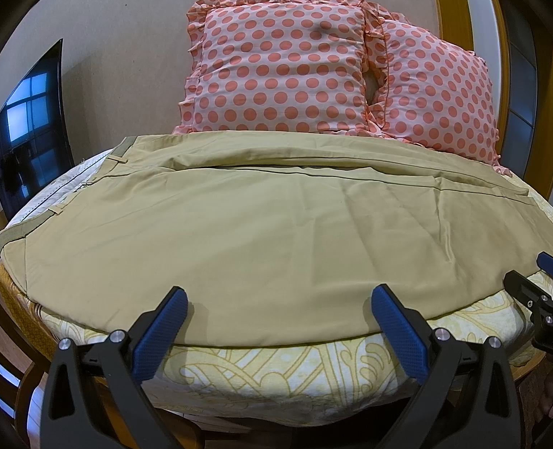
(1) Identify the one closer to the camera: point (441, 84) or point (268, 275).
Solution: point (268, 275)
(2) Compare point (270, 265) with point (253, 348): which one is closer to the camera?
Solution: point (253, 348)
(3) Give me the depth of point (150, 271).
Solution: 13 centimeters
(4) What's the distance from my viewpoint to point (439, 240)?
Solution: 15 centimeters
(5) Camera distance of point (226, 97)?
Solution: 43 centimeters
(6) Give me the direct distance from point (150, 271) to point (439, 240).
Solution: 23 centimeters
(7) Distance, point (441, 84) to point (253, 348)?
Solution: 62 centimeters
